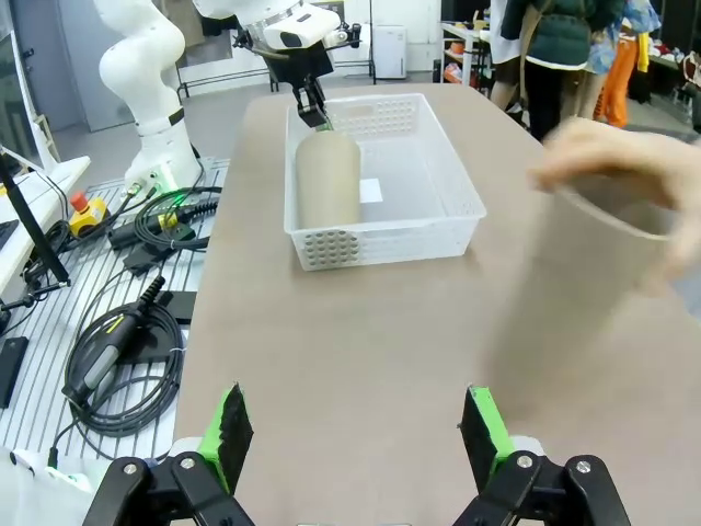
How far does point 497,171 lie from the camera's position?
61.1 centimetres

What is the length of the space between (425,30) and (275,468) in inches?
163.99

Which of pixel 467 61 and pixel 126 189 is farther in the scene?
pixel 467 61

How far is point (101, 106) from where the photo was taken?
322.3 centimetres

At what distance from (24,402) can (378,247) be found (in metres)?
0.618

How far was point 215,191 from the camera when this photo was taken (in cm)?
84.2

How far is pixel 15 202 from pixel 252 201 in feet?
1.258

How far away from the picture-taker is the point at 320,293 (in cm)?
43.1

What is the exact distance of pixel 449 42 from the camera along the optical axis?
9.466 feet

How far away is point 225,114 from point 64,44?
2.091 m

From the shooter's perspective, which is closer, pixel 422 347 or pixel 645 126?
pixel 422 347

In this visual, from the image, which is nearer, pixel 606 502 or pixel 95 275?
pixel 606 502

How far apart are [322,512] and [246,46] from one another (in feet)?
1.716

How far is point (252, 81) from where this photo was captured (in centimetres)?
364.1

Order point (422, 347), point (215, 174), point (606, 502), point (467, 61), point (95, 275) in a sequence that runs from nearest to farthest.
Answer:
point (606, 502) → point (422, 347) → point (95, 275) → point (215, 174) → point (467, 61)

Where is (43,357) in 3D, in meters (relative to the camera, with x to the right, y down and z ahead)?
(-0.544, 0.145, 0.531)

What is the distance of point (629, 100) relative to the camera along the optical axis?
11.696 ft

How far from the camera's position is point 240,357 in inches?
14.56

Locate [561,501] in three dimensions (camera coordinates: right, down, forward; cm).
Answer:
(5.1, 5.6, 7.7)

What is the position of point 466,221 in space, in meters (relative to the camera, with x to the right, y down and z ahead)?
(0.118, -0.056, 0.404)

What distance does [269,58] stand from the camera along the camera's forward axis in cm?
45.3

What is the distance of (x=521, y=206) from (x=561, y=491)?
52.1cm

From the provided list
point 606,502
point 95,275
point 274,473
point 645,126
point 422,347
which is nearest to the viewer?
point 606,502
